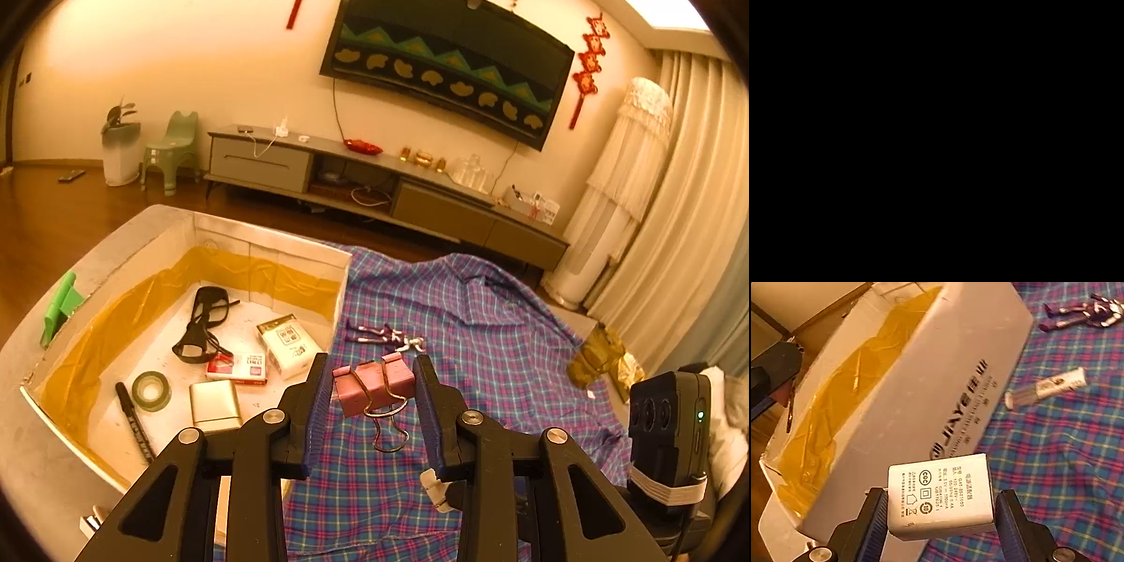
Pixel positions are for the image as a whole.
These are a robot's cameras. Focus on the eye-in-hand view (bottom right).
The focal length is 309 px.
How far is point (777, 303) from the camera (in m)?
4.104
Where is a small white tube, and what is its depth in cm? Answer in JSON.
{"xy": [1045, 390], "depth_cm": 27.0}
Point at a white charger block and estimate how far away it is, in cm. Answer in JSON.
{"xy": [939, 497], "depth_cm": 11.6}
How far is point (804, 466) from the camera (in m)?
0.392
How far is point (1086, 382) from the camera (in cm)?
24.9
